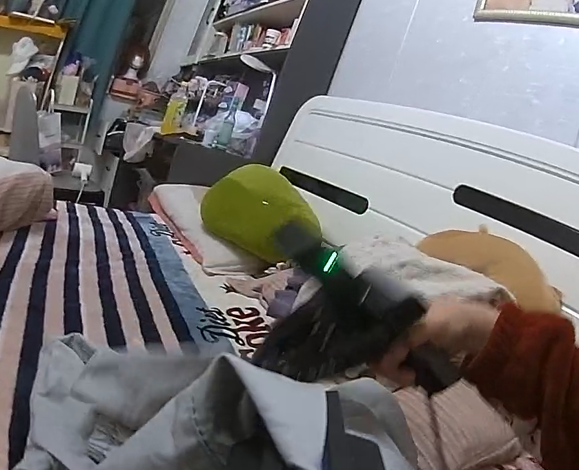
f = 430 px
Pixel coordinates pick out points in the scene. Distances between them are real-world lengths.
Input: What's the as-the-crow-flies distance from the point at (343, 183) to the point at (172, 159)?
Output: 67.4 cm
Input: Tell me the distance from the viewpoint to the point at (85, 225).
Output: 113.6 cm
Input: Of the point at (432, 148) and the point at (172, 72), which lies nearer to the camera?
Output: the point at (432, 148)
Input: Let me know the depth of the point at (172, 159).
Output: 160.6 cm
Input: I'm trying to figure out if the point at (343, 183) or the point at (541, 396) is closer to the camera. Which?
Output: the point at (541, 396)
